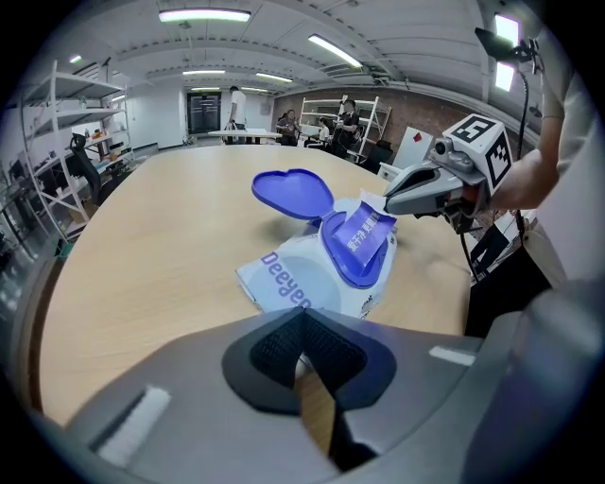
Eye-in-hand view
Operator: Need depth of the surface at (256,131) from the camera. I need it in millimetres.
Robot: about 1617 mm
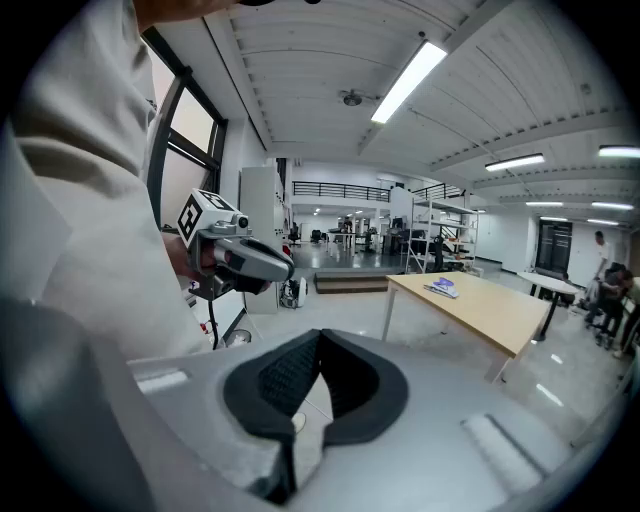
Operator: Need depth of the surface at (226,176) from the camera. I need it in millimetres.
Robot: about 1599 mm
